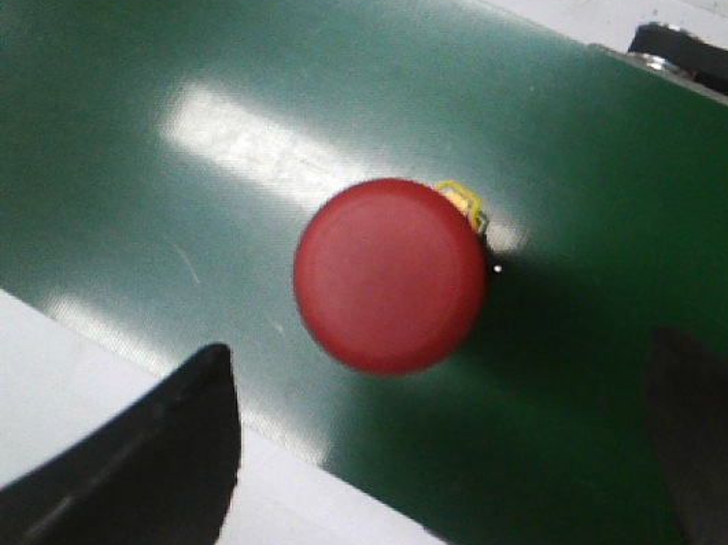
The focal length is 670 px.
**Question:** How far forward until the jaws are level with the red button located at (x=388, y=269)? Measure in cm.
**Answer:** 1.0

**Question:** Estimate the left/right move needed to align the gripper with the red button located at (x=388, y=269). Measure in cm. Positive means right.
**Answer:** -1.1

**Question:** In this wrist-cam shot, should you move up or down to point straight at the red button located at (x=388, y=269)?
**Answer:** up

